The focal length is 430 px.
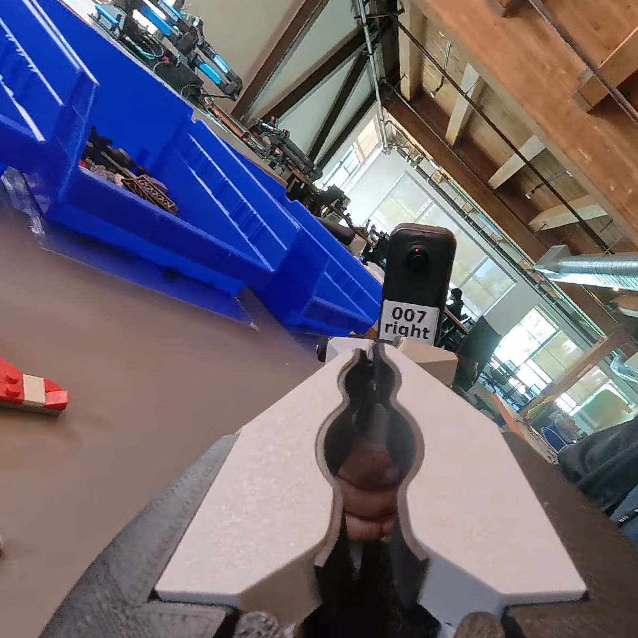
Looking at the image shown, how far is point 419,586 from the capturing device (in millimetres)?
63

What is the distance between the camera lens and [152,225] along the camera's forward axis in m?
0.38

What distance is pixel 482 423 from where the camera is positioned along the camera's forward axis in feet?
0.30

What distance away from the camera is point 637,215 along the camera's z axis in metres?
4.34

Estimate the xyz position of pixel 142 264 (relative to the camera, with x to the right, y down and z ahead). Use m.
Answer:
(-0.150, -0.039, 0.419)

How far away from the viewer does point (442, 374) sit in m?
0.19

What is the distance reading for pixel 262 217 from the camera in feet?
1.72

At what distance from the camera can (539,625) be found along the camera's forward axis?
0.05m

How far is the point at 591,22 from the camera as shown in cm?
395.7

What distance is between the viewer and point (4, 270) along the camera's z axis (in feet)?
0.93
